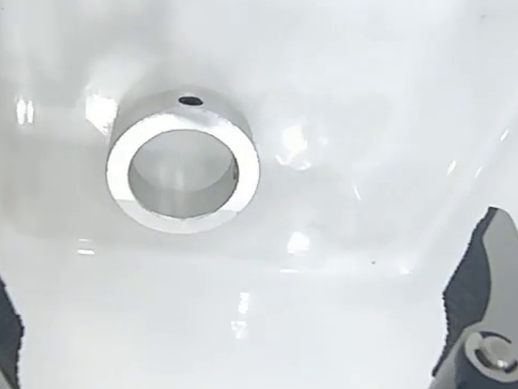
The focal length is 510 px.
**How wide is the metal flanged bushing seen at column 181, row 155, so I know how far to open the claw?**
The width of the metal flanged bushing seen at column 181, row 155 is 5.0 centimetres.

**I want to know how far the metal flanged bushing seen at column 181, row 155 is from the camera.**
In this image, the depth of the metal flanged bushing seen at column 181, row 155 is roughly 17.3 centimetres.

